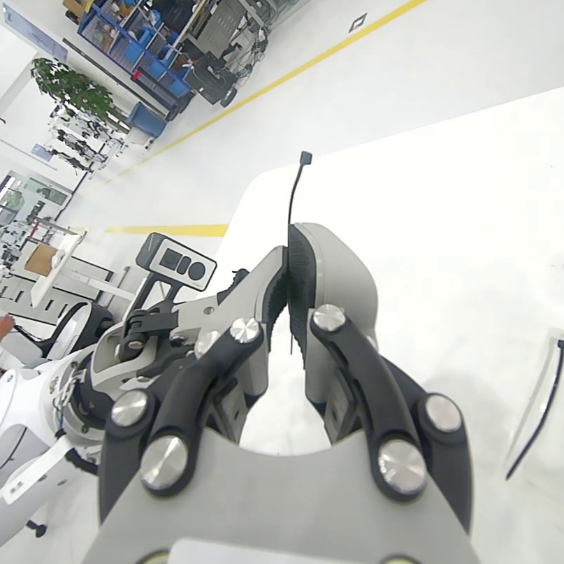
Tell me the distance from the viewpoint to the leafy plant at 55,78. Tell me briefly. The camera sees the leafy plant at 55,78 at a depth of 447.2 cm.
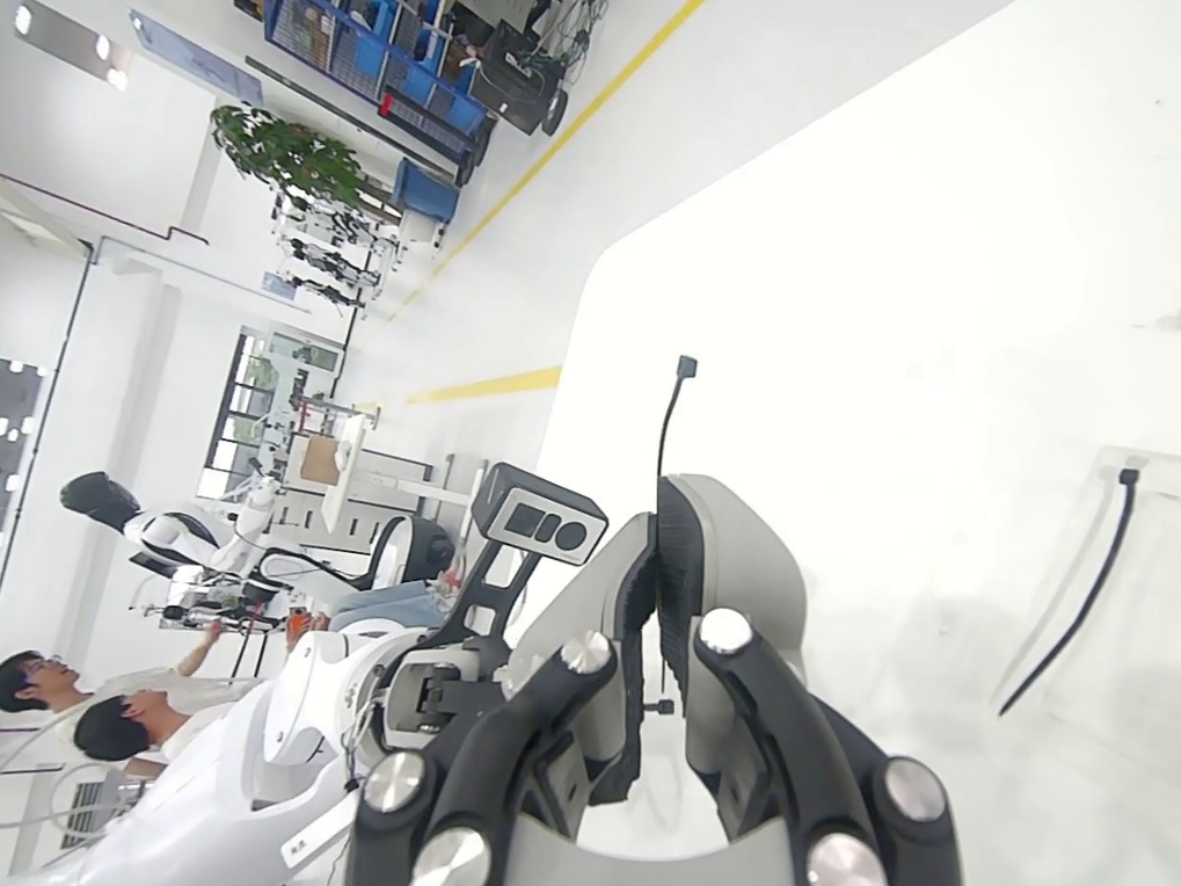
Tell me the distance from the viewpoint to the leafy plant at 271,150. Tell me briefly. The camera sees the leafy plant at 271,150 at a depth of 422.7 cm.
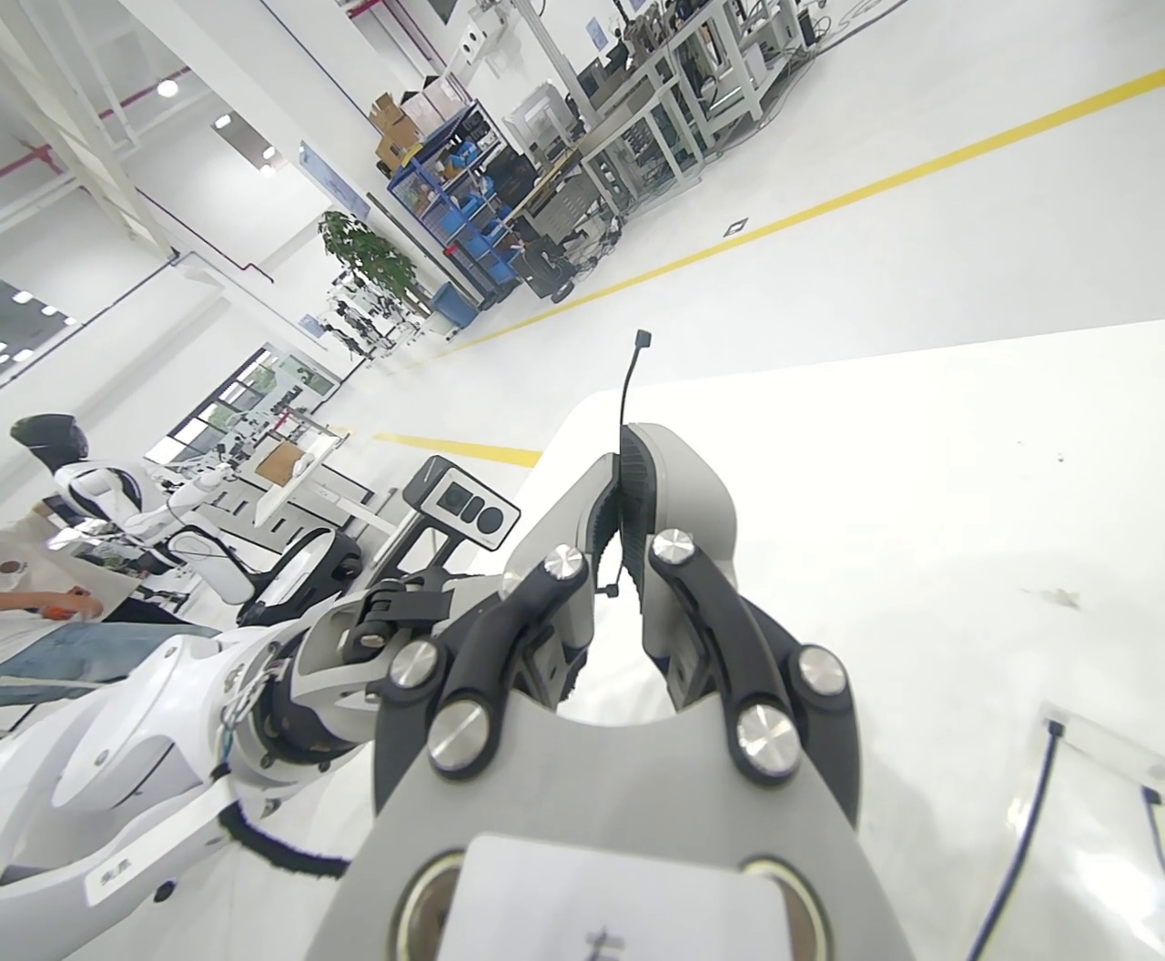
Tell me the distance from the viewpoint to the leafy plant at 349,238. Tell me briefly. The camera sees the leafy plant at 349,238 at a depth of 458.2 cm.
